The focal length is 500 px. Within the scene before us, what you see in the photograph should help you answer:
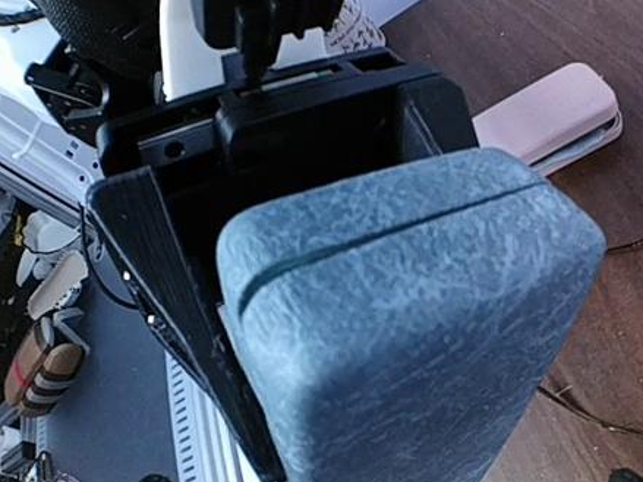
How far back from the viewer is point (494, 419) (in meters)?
0.106

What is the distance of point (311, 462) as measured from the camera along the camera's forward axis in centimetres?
7.6

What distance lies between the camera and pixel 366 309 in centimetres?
6.5

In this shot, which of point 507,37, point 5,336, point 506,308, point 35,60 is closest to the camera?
point 506,308

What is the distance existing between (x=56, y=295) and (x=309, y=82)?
746 millimetres

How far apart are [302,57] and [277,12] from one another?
0.050 metres

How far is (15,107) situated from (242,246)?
419 mm

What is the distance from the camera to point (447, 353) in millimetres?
71

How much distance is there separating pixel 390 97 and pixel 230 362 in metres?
0.087

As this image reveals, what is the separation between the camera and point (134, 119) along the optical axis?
0.443 ft

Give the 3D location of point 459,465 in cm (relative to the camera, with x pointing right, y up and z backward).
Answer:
(3.5, -5.9, -11.9)

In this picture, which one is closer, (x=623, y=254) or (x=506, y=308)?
(x=506, y=308)

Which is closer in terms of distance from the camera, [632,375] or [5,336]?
[632,375]

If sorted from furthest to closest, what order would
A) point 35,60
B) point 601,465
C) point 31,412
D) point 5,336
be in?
point 5,336
point 31,412
point 601,465
point 35,60

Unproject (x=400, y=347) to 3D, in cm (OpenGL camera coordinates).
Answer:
(1.0, -1.4, -6.4)

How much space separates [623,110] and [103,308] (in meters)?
0.703

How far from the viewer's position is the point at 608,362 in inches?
10.95

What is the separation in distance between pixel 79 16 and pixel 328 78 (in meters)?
0.103

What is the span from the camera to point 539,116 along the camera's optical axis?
13.82 inches

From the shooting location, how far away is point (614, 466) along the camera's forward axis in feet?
0.810

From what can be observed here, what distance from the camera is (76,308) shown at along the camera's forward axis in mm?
728

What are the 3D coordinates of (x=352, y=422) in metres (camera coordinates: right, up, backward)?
(0.004, -0.027, -0.071)

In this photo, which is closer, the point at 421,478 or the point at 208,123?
the point at 421,478
